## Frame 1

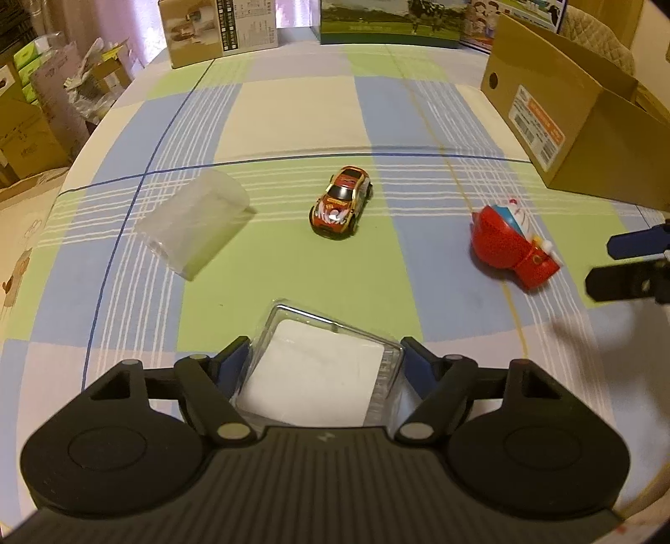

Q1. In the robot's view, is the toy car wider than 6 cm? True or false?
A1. False

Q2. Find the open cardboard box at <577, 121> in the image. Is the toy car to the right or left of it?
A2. Left

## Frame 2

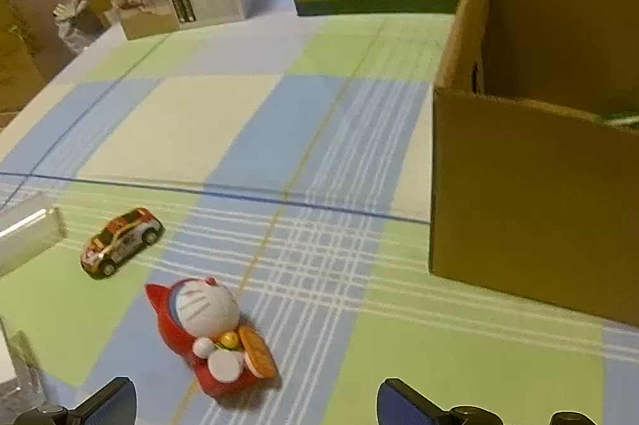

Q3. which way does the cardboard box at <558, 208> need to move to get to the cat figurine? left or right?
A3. Left

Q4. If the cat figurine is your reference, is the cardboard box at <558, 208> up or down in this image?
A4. Up

